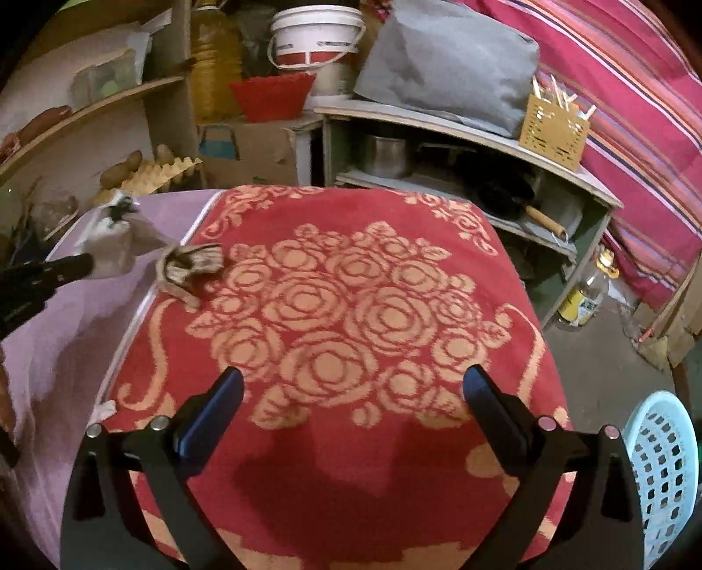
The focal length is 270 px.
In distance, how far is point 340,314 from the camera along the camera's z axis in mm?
192

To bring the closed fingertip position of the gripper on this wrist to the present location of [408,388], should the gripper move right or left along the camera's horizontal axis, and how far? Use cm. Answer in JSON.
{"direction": "right", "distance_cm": 3.3}

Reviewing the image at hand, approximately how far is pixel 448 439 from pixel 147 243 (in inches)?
10.02

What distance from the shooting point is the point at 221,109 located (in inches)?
24.92

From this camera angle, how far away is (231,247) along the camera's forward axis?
0.239 meters

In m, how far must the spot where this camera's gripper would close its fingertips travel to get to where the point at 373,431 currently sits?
0.044

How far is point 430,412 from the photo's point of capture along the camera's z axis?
14.1cm

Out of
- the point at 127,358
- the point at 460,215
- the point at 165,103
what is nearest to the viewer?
the point at 127,358

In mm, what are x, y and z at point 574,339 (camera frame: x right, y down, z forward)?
(854, 198, 761)

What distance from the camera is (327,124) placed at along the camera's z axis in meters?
0.572

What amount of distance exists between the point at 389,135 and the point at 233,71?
557mm

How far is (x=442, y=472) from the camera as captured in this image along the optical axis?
0.115m

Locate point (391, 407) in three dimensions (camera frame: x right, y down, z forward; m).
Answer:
(0.022, 0.069, 0.144)

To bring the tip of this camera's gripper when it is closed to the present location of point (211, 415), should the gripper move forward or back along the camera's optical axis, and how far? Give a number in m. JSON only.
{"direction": "back", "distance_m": 0.054}

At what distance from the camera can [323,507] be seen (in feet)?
0.336

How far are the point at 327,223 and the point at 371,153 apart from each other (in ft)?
1.668

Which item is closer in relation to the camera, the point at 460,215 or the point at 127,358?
the point at 127,358

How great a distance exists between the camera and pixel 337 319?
189mm

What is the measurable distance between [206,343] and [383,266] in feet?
0.506

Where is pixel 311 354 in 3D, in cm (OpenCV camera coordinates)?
(-2.6, 4.3, 16.8)

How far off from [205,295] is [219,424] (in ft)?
0.477

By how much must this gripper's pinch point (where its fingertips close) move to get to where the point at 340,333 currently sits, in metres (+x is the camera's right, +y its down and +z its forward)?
(-0.009, -0.006, 0.052)

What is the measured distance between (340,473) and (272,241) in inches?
8.08

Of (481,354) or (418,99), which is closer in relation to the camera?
(481,354)

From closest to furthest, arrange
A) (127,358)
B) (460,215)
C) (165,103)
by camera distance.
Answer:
(127,358), (460,215), (165,103)

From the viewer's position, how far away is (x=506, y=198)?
0.549 m

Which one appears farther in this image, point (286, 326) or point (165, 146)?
point (165, 146)
